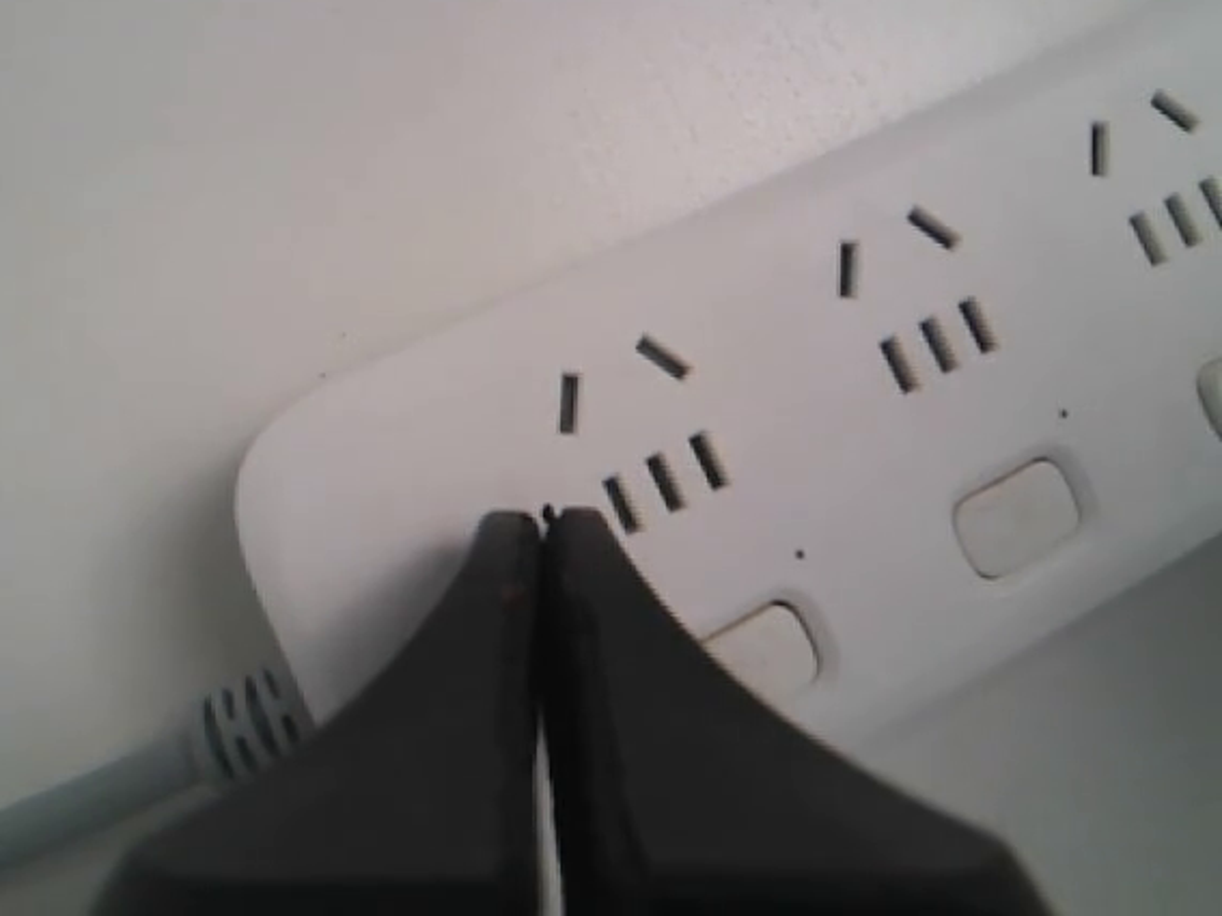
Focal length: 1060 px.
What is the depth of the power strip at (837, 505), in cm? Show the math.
Real size ≈ 7.0 cm
Edges: (705, 214), (926, 701)
Apparent size = √((926 - 705)² + (701 - 214)²) = 535 px
Distance = focal length · real size / apparent size = 1060 · 7.0 / 535 = 13.9 cm
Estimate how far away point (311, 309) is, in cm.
15.7
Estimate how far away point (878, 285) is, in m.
0.143
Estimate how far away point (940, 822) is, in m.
0.060
